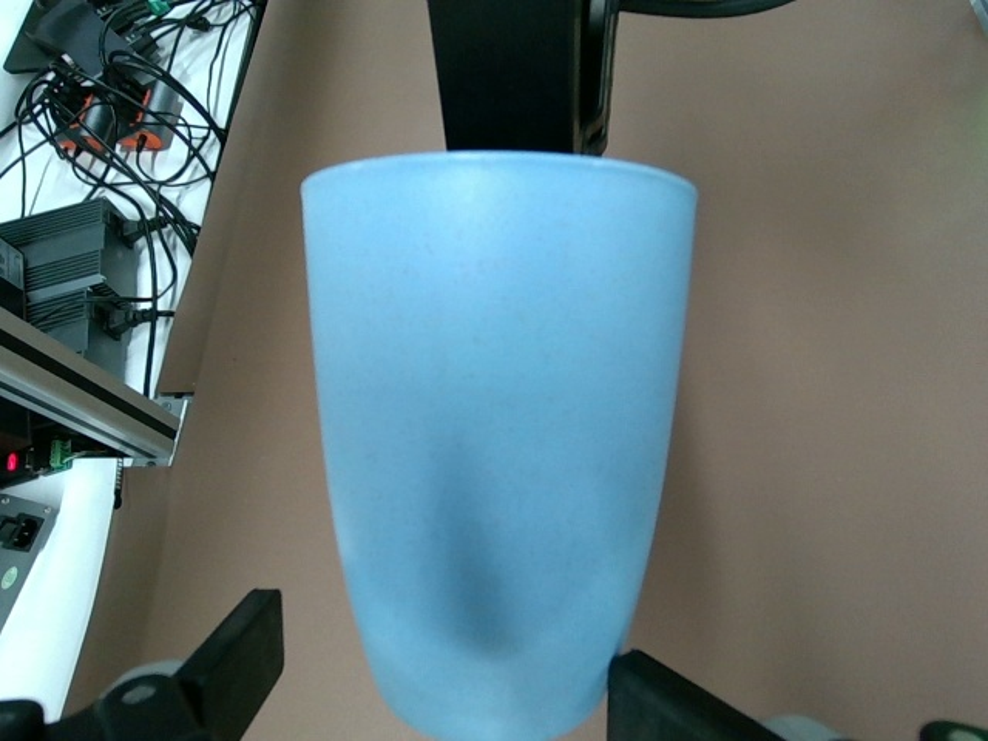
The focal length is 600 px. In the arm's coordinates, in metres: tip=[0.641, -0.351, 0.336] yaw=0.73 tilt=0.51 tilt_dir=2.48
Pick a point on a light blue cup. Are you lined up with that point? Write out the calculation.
Light blue cup: pixel (499, 292)
Spot straight below the gripper: (461, 603)
Offset right in the image ~ 0.021 m
Offset up in the image ~ 0.046 m
Image right, in the arm's axes = (cos(yaw), sin(yaw)) = (cos(0.73), sin(0.73)) = (0.745, 0.667)
Image up, in the arm's axes = (-sin(yaw), cos(yaw)) = (-0.667, 0.745)
Move = offset right * image right + offset up * image up = 0.021 * (0.745, 0.667) + 0.046 * (-0.667, 0.745) = (-0.015, 0.048) m
Target = tip + move = (0.641, -0.351) + (-0.015, 0.048) = (0.626, -0.303) m
Distance to move = sqrt((-0.015)**2 + 0.048**2) = 0.050 m
Lined up (within 0.02 m)? 0.050 >= 0.02, so no
